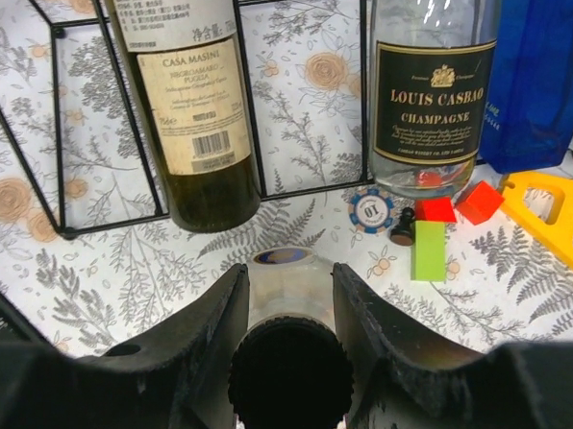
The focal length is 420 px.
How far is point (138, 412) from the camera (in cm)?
5.2
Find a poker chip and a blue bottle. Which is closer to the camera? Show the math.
Poker chip: at (369, 203), depth ≈ 36.4 cm
Blue bottle: at (560, 21), depth ≈ 27.2 cm
Compare the depths: 27.2 < 36.4
Closer: blue bottle
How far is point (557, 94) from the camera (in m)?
0.306
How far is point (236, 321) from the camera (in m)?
0.118
